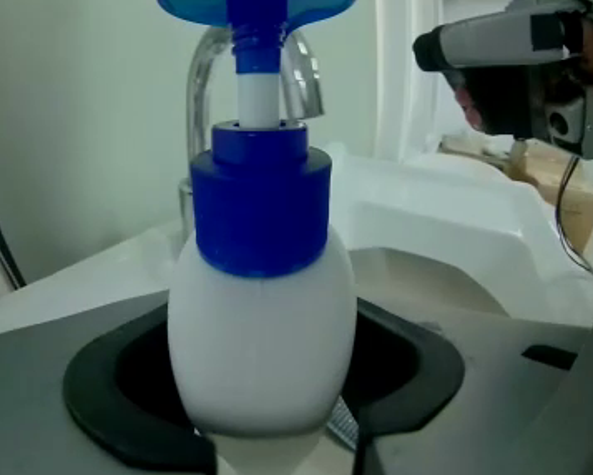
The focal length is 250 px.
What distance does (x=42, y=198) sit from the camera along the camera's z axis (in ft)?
0.795

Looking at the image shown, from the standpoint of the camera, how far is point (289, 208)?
59 mm

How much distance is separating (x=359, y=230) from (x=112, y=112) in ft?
1.531

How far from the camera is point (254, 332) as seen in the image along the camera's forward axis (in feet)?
0.214

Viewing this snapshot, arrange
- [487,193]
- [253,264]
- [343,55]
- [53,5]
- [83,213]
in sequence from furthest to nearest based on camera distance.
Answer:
[343,55] → [487,193] → [83,213] → [53,5] → [253,264]

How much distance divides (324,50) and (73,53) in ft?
2.393

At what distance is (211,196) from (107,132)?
1.200 feet

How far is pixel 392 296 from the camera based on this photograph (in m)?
0.379

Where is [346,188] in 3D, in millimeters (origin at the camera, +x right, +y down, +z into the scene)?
(109, -103, 540)

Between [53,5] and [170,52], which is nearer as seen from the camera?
[53,5]

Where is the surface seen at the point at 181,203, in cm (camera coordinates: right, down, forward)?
(-12.0, -3.2, 24.6)

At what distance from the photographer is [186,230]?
0.865 ft

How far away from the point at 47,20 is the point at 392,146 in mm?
1515

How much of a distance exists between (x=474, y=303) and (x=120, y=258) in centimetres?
43.8

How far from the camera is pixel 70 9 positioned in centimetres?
15.5

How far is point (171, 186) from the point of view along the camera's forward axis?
0.418 meters

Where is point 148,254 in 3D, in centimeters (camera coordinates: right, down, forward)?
(-16.7, 2.7, 26.4)

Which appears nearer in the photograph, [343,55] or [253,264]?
[253,264]

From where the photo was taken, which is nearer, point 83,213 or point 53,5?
point 53,5

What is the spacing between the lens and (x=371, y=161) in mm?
649

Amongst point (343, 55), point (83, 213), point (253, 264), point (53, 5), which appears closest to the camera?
point (253, 264)

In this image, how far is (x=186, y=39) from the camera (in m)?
0.313

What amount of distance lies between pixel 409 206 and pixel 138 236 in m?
0.457
